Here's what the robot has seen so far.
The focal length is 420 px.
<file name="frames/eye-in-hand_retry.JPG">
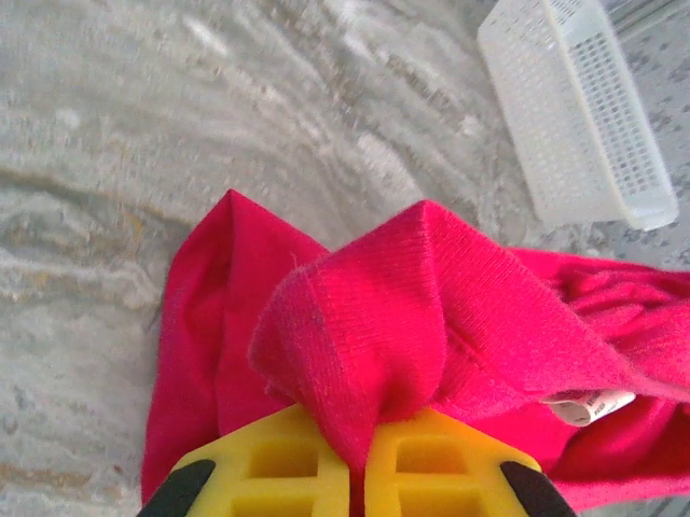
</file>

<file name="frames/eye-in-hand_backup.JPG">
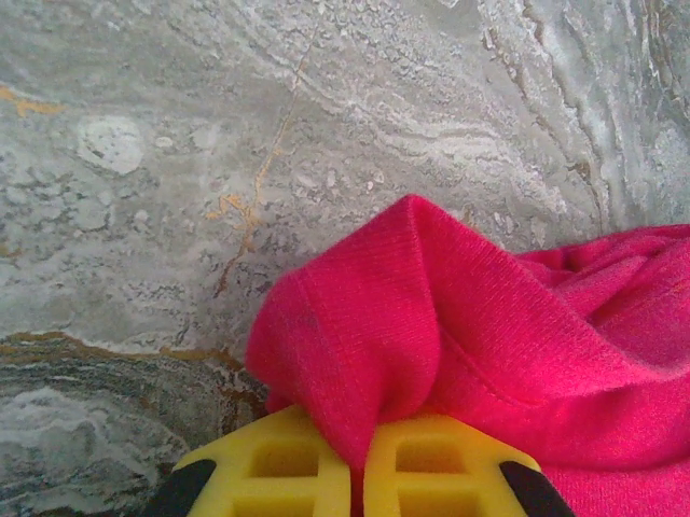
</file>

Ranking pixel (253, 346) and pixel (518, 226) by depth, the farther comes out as pixel (518, 226).
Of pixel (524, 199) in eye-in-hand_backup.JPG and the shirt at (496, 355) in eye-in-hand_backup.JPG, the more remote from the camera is pixel (524, 199) in eye-in-hand_backup.JPG.
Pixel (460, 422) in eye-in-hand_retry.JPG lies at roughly 7.6 cm from the camera.
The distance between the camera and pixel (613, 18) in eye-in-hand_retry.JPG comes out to 71.9 cm.
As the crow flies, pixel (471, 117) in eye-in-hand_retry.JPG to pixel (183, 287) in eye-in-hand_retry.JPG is 40.1 cm.
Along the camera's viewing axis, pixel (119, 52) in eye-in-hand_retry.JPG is 24.1 cm out.
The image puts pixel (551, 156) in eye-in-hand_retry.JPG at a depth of 49.2 cm.
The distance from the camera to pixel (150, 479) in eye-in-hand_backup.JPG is 8.1 cm.
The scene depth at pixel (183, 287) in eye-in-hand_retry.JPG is 21.7 cm.
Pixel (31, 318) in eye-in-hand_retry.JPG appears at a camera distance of 18.3 cm.
